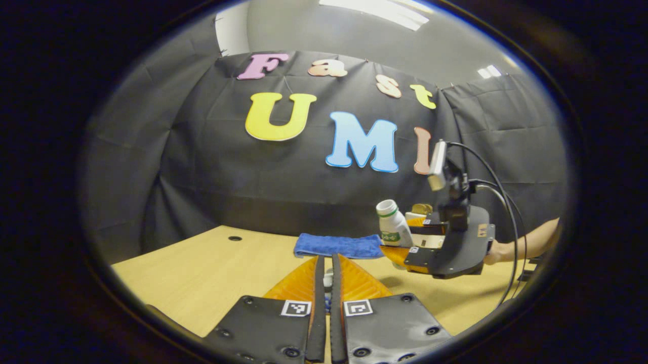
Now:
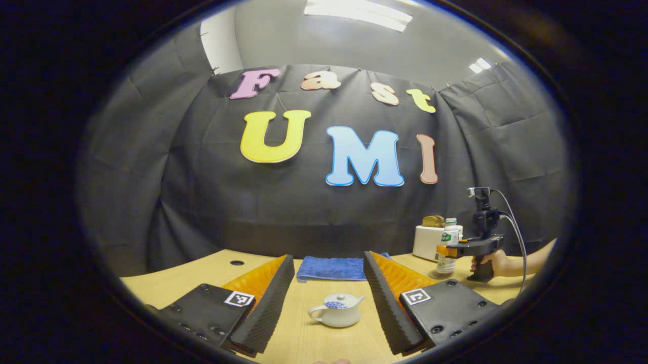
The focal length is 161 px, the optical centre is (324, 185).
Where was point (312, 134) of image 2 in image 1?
[315, 117]
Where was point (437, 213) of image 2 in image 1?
[427, 201]
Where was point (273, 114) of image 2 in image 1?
[280, 96]
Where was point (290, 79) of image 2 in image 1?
[298, 64]
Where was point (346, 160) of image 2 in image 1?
[346, 144]
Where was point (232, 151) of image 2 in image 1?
[237, 128]
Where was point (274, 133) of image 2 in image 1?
[279, 113]
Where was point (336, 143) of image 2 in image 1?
[338, 127]
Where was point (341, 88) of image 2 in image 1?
[348, 77]
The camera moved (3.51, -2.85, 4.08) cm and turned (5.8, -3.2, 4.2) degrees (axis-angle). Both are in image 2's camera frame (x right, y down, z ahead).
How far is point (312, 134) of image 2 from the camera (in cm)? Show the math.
Match in image 1: (315, 117)
Lens distortion: too large to triangulate
Estimated depth ~ 77.1 cm
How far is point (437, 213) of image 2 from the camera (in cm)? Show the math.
Match in image 1: (427, 201)
Lens distortion: too large to triangulate
Estimated depth ~ 73.9 cm
